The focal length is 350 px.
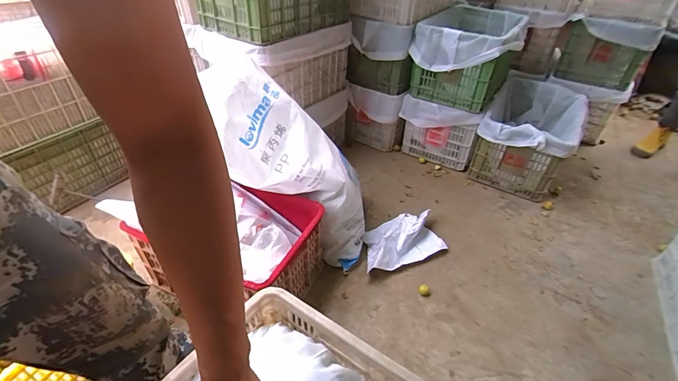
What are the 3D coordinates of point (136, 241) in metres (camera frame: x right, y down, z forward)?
(-0.624, 0.159, 1.081)

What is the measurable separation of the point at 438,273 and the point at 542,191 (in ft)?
2.19

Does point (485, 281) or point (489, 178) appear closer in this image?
point (485, 281)

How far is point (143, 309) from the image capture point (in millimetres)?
632

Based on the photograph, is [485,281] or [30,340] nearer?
[30,340]

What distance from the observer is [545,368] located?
100.7 centimetres

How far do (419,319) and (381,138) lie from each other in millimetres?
1046

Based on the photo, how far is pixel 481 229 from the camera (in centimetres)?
147.4

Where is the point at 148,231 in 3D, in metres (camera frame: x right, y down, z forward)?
(-0.176, 0.038, 0.325)

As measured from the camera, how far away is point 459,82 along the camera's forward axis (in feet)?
5.12

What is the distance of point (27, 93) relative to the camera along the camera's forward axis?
1261mm

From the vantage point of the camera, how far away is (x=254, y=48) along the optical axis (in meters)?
1.26

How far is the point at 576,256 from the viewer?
1345 millimetres

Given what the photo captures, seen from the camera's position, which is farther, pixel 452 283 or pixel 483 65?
pixel 483 65

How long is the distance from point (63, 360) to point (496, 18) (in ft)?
6.90

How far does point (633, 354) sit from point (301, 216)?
108.2cm

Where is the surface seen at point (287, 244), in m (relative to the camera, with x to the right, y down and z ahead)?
(-0.148, 0.155, 1.014)

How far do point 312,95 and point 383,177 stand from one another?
0.54 meters

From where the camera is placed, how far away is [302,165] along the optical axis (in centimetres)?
109.4

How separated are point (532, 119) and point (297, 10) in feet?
4.63

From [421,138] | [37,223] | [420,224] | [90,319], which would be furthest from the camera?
[421,138]

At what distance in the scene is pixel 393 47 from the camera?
157.4cm

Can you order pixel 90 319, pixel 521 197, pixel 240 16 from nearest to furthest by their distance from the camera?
pixel 90 319 → pixel 240 16 → pixel 521 197
